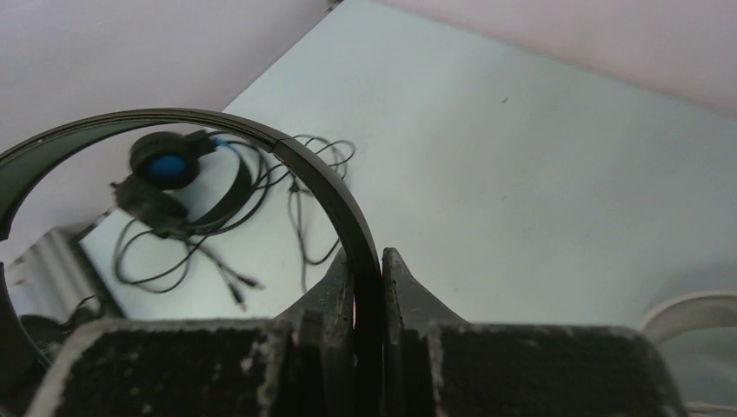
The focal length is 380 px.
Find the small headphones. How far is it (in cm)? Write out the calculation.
Location: (167, 152)
Endpoints: (149, 227), (215, 139)
Size in pixels = sqrt((215 - 149)**2 + (227 - 139)**2) = 110 px
True size ~ 17.3 cm
Distance = focal length * true size / size in pixels = 380 * 17.3 / 110 = 59.8 cm
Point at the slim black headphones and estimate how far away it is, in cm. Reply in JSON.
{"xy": [34, 156], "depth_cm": 11.6}
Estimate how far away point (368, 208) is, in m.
0.524
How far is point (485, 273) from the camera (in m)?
0.442
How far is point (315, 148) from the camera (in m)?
0.600
